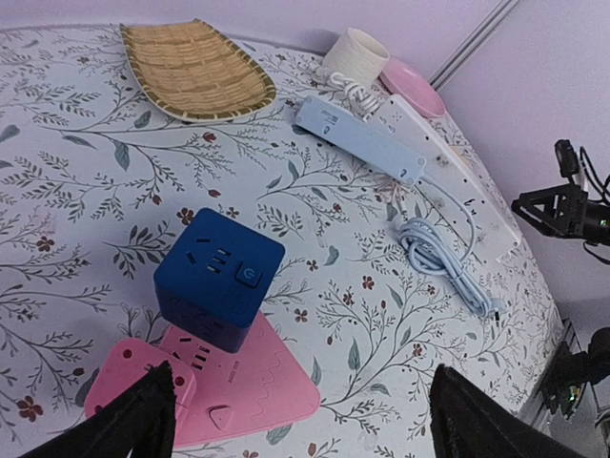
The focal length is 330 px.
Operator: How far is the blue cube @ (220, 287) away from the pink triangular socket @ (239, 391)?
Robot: Around 7.7 centimetres
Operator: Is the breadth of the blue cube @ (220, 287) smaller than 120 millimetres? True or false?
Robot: True
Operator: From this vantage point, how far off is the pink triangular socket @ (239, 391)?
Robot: Around 18.8 centimetres
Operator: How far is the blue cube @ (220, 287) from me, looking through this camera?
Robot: Around 16.7 centimetres
